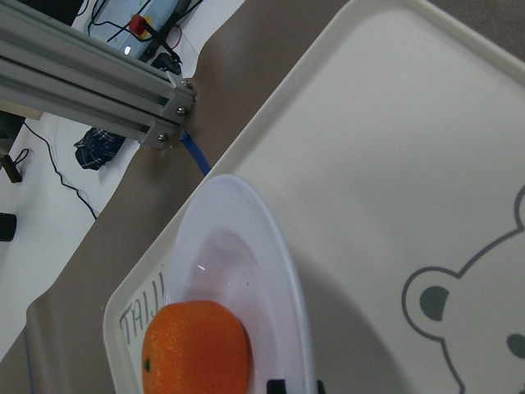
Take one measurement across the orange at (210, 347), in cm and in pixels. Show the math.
Actual size ~ 5.8 cm
Endpoints: (143, 347), (248, 347)
Size in the image = 248 - 143 = 105 px
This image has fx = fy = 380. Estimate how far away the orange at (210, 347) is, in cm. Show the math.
Depth = focal length * actual size / size in the image = 380 * 5.8 / 105 = 21.0 cm
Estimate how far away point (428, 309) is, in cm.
18.4
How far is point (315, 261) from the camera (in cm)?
23.0
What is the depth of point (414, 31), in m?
0.212
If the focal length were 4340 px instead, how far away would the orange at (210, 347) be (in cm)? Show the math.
Depth = focal length * actual size / size in the image = 4340 * 5.8 / 105 = 239.7 cm
